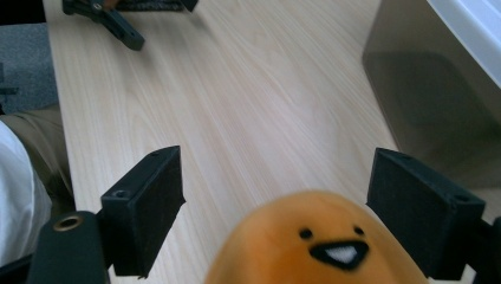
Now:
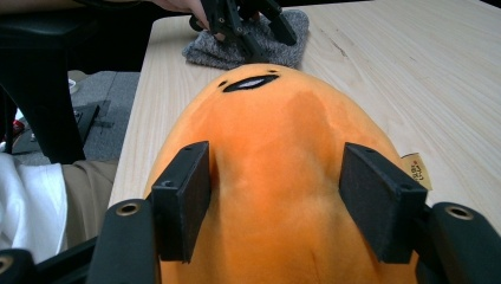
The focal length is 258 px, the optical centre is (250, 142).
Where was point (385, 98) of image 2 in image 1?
[255, 19]
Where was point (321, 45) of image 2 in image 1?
out of view
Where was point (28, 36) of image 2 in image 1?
out of view
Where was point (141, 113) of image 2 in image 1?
[63, 56]
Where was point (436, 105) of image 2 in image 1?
[289, 20]
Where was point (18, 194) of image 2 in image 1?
out of view
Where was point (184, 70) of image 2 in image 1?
hidden
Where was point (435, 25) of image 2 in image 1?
out of view
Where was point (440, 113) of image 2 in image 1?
[290, 25]
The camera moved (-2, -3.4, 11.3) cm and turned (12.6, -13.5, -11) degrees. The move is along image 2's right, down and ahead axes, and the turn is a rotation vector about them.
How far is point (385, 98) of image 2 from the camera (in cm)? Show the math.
Match in image 1: (255, 19)
Lens distortion: small
Corrected for the turn = (255, 19) rotated by (-12.6, 13.5, 11) degrees = (332, 88)
Disparity in x = 332 - 385 = -53 px
Pixels from centre = 332 - 250 = 82 px
Depth = (focal length * move right - pixels from centre * move ahead) / disparity = (258 * (-2) - 82 * 11.3) / (-53) = (-516 - 926.6) / (-53) = -1442.6 / (-53) = 27.2 cm
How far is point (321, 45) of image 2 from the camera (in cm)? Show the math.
Match in image 1: out of view, so can't triangulate
Depth by eye: about 35.8 cm
